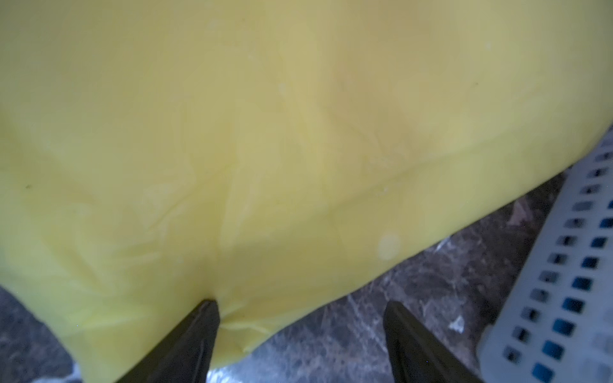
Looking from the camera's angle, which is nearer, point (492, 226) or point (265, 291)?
point (265, 291)

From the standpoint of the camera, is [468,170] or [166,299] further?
[468,170]

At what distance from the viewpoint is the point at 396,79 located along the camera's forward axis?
0.113 m

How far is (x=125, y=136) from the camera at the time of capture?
9.1 cm

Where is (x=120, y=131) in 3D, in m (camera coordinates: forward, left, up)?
(0.090, 0.076, 0.023)

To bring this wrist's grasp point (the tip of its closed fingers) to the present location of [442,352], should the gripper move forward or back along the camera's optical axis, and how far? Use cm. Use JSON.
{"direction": "back", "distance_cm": 3.0}

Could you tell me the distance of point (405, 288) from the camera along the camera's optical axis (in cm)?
11.2

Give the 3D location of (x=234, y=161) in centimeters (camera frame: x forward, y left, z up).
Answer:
(9.8, 3.1, 1.2)

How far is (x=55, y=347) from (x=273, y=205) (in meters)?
0.098

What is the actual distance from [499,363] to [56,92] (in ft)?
0.759

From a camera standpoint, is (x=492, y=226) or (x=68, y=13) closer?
(x=68, y=13)

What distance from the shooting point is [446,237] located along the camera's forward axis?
0.382ft

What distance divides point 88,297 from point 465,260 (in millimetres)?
181

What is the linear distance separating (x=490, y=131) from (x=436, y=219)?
55 mm

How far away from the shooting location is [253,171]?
0.099 meters

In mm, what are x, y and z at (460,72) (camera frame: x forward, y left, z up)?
(117, -87, 60)

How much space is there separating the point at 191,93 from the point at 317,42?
6.2 cm

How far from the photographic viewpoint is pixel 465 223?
11.9 centimetres

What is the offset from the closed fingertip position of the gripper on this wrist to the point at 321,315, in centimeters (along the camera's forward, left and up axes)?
(0.8, -1.0, -0.6)

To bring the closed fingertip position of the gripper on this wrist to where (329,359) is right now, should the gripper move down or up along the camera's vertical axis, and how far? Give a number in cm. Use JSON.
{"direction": "down", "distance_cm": 2.6}

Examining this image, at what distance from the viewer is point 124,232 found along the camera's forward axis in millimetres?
92

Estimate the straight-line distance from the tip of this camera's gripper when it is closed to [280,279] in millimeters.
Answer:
16

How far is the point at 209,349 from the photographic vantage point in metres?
0.088

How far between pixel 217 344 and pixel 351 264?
0.231ft

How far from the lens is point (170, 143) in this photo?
0.094 meters
